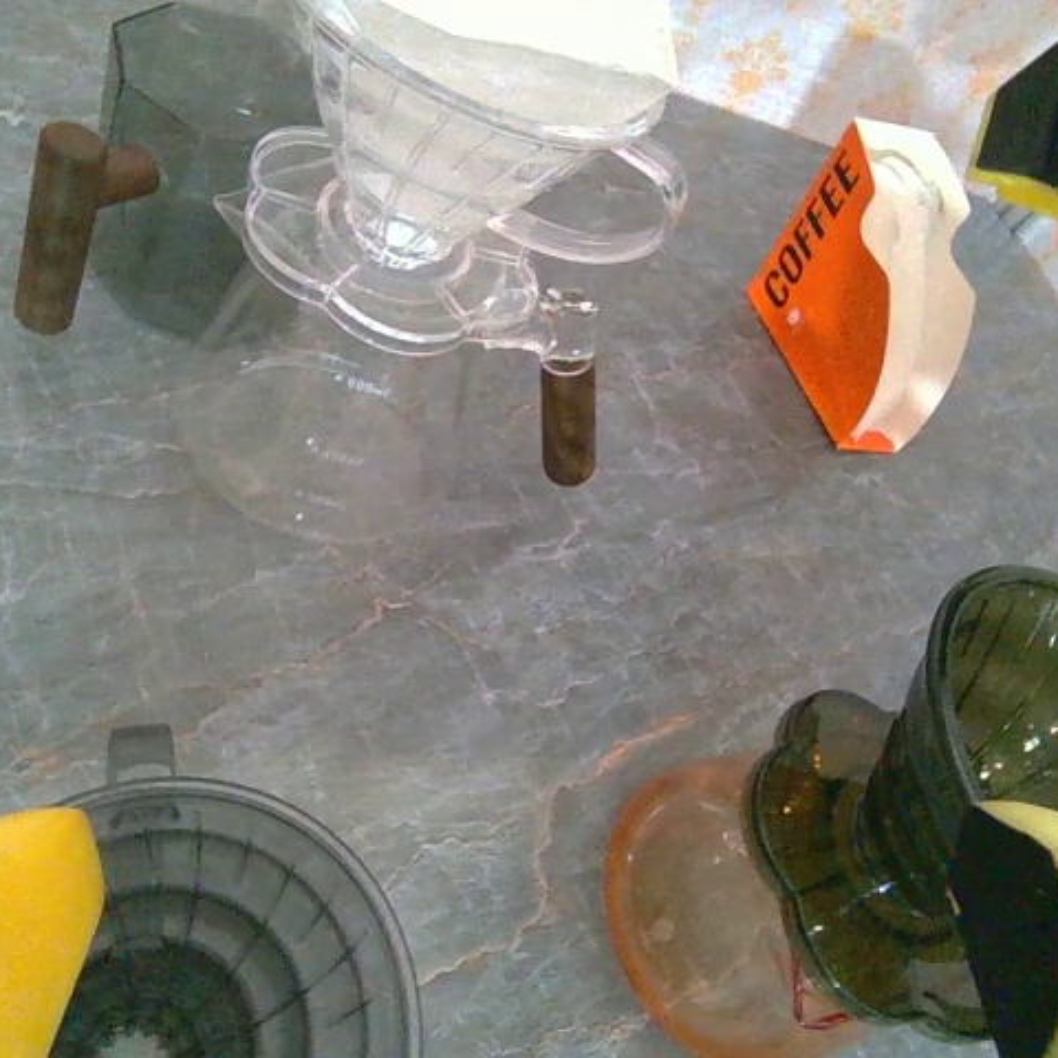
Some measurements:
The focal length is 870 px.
1. From the camera's view, which side of the grey dripper should you push, left or right, to slide it toward the orange filter pack?
left
2. Which edge should a side-to-side scan start from, left or right, if the grey dripper is meant to come after the orange filter pack?
right
3. If a robot cleared objects in order of distance from the camera, farthest first, would the grey dripper be cleared before the orange filter pack?
no
4. If a depth cutoff kept only the closer of the grey dripper and the orange filter pack, would the grey dripper be kept?
yes
